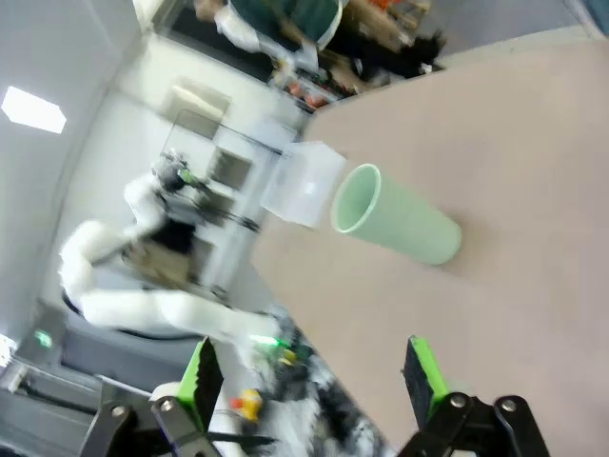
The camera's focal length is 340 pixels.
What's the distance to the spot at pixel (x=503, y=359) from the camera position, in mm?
313 mm
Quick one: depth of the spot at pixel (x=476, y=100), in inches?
18.9 in
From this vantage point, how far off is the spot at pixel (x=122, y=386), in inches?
34.3 in
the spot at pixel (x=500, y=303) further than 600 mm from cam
no
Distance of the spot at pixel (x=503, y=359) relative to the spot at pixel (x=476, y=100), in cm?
39.5 cm
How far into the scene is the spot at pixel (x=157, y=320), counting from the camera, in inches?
34.7 in
